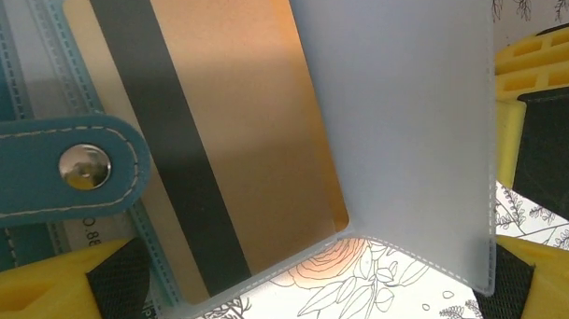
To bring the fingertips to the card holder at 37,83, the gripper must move 64 millimeters to the left, 43 millimeters up and 11 millimeters forward.
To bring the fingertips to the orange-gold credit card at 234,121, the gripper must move 21 millimeters to the left, 27 millimeters up and 22 millimeters forward.
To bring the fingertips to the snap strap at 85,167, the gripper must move 46 millimeters to the left, 31 millimeters up and 8 millimeters back.
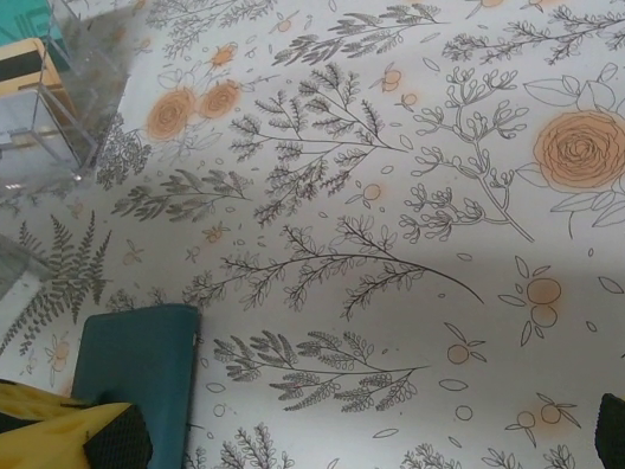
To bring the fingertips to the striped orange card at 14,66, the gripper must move 241 millimeters to the left, 50 millimeters up and 269 millimeters forward.
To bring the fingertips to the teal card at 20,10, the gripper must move 237 millimeters to the left, 86 millimeters up and 286 millimeters forward.
